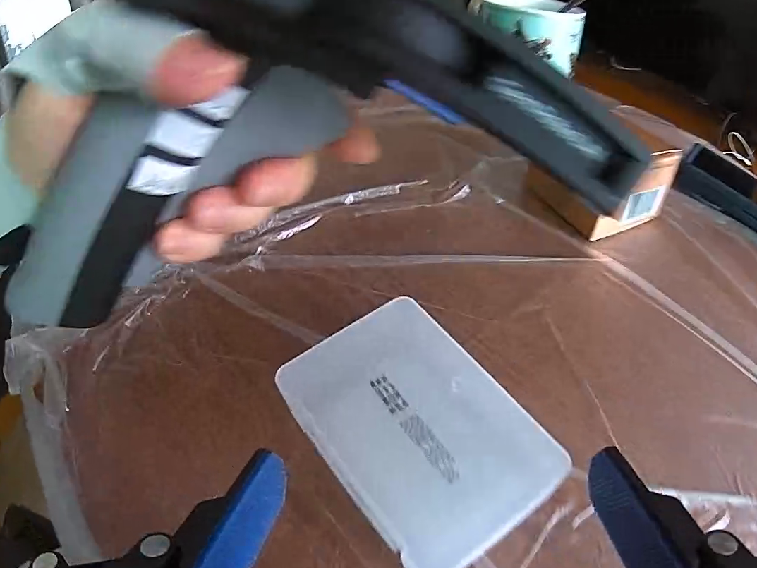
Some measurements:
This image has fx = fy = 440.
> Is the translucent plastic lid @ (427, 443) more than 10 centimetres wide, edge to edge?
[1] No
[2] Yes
1
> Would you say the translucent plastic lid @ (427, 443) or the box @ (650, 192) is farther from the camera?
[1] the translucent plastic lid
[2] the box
2
